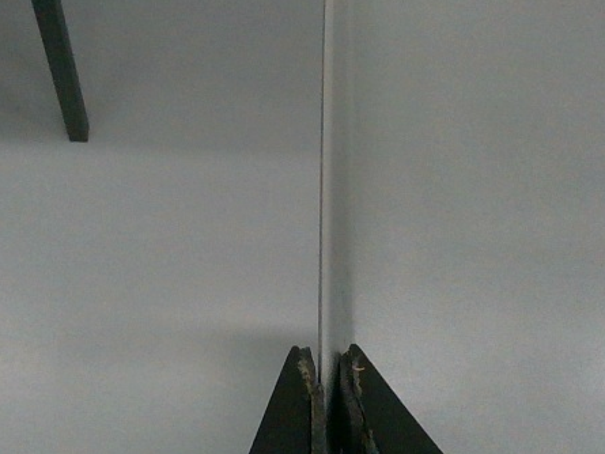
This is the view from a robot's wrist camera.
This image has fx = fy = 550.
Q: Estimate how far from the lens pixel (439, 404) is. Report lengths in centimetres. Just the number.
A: 10.6
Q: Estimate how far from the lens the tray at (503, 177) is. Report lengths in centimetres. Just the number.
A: 12.7
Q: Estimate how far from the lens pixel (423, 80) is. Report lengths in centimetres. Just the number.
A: 13.8
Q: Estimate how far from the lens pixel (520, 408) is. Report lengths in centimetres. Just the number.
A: 10.5
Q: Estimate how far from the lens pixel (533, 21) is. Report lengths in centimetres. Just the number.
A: 15.0
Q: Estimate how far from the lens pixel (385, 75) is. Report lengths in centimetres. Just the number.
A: 14.2
